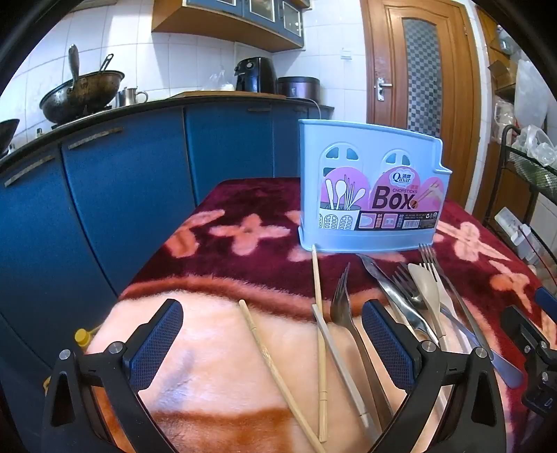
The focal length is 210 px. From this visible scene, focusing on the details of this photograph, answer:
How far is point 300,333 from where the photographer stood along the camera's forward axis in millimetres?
139

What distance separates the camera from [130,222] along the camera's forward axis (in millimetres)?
501

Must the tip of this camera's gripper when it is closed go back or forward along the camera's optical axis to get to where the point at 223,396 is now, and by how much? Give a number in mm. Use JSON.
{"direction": "back", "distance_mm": 32}

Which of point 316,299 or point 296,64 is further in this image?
point 296,64

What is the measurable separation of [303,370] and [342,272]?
109 millimetres

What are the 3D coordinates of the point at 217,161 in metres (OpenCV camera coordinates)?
(-0.203, -0.275, 0.714)

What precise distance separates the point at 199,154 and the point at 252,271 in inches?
22.69

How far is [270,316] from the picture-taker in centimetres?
15.3

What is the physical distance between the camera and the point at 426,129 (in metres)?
1.06

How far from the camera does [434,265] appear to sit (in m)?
0.20

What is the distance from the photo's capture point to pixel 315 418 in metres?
0.09

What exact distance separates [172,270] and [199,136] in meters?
0.56

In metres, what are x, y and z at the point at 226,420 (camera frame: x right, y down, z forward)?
(-0.027, 0.101, 0.085)

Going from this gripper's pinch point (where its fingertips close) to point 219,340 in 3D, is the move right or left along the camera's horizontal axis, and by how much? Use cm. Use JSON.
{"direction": "left", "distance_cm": 3.8}

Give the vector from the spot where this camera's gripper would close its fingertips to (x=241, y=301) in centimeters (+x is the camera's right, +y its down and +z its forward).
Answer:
(-2.5, 1.5, 3.2)

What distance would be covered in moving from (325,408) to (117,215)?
0.60 meters

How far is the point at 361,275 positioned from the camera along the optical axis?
0.19 meters

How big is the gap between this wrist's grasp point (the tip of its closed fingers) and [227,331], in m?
0.05

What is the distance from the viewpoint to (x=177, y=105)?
1.622 feet

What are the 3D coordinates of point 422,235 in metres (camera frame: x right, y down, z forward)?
(0.190, -0.003, 0.229)

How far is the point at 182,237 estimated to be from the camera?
26.9 cm

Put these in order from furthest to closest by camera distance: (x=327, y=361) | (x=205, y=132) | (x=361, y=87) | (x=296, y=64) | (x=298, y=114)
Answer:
(x=296, y=64) → (x=361, y=87) → (x=298, y=114) → (x=205, y=132) → (x=327, y=361)

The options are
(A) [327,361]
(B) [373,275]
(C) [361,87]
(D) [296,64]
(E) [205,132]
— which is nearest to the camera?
(A) [327,361]

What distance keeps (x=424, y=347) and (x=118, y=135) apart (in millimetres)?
635

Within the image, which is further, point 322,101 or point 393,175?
point 322,101

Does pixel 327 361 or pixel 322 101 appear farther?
pixel 322 101

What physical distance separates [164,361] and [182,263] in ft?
0.38
